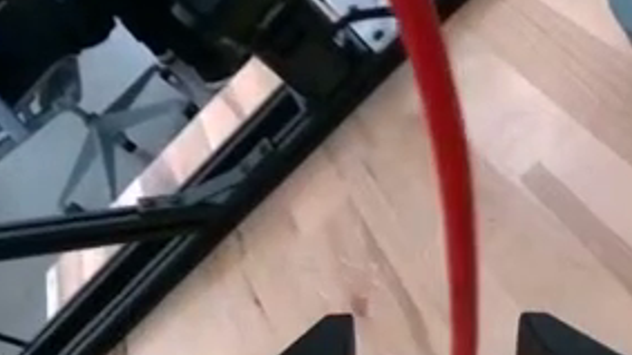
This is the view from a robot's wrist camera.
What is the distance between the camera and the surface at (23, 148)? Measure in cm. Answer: about 321.9 cm
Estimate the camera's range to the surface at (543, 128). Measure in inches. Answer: about 15.7 in
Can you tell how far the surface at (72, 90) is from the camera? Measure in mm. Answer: about 2328 mm
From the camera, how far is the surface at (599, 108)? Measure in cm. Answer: about 37.8 cm
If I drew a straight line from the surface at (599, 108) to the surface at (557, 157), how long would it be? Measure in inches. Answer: about 1.4 in
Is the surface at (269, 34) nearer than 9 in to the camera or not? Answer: nope
